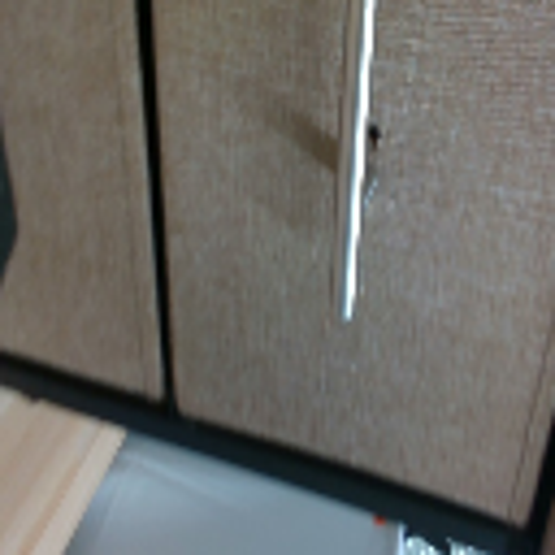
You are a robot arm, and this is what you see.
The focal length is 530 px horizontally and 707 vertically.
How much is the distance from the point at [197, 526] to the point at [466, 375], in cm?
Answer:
54.3 cm
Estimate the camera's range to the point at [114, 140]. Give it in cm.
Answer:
24.8 cm
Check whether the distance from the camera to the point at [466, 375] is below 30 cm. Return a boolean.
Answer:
True
